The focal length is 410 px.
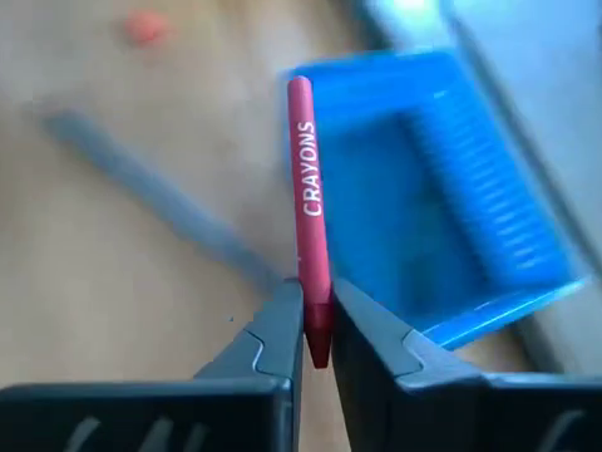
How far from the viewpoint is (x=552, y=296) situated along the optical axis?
201 mm

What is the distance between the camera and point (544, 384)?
0.119 ft

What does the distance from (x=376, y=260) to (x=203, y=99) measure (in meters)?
0.141

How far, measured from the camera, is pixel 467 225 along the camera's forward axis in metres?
0.259

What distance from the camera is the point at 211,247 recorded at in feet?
0.696

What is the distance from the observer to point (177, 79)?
0.242m

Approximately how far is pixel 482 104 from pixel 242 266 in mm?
164

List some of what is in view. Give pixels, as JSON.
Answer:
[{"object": "red crayon", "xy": [305, 202]}]

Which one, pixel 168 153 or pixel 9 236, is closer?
pixel 9 236

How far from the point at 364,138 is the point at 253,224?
9.7 centimetres

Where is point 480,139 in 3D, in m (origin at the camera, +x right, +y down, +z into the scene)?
(0.104, -0.050, 0.241)

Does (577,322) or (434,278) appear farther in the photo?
(577,322)

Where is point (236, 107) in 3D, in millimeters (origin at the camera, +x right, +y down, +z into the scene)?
(-40, -73, 248)

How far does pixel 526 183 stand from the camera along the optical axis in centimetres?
22.4

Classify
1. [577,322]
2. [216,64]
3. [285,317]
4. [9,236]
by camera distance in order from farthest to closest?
[577,322] → [216,64] → [9,236] → [285,317]

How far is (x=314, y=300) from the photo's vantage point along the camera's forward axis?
9.7cm

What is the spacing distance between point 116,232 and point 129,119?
0.067 metres

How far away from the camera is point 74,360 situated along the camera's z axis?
17.4cm
